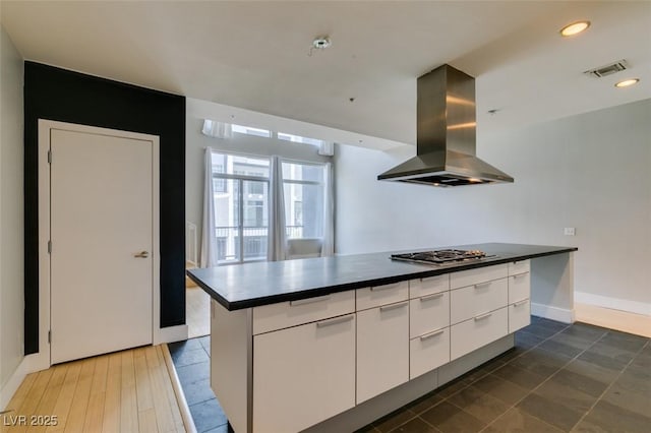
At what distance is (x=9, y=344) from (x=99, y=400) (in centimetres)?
76

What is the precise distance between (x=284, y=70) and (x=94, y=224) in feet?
7.01

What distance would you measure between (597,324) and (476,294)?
2262 millimetres

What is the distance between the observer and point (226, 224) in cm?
707

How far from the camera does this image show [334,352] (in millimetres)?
1525

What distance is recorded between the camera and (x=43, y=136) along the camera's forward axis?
7.95 feet

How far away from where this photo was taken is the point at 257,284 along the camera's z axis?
1.56 metres

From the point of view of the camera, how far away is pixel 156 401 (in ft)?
6.48

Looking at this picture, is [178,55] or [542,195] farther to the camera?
[542,195]

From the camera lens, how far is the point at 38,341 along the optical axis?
2.38 m

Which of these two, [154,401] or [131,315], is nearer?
[154,401]

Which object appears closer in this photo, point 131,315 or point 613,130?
point 131,315

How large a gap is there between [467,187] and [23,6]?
5686 mm

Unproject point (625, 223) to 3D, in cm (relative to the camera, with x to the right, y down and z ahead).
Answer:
(372, 8, 372)

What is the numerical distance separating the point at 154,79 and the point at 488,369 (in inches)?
149

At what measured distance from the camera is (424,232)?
20.0ft

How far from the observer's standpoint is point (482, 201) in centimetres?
511

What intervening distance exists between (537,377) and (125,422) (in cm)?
283

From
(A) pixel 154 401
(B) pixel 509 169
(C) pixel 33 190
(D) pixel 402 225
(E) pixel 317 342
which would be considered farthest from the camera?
(D) pixel 402 225

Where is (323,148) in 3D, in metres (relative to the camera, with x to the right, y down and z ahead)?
(-0.04, -1.88, 8.30)

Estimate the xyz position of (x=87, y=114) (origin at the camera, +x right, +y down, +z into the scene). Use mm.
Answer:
(-2074, -893, 2611)

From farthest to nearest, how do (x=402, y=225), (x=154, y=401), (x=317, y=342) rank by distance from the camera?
1. (x=402, y=225)
2. (x=154, y=401)
3. (x=317, y=342)

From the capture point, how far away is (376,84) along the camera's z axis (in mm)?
2885
